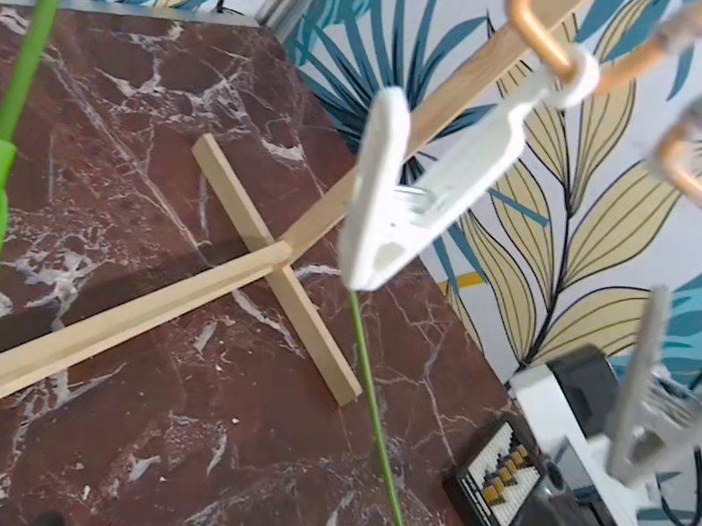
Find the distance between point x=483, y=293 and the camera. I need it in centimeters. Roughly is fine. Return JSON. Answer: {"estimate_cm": 81}
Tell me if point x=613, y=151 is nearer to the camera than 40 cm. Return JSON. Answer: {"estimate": false}
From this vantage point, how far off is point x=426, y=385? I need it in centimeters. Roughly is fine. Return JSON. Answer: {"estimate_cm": 66}
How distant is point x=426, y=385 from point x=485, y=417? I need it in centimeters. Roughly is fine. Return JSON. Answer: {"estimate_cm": 9}
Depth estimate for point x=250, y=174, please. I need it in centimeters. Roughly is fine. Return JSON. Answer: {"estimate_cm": 64}
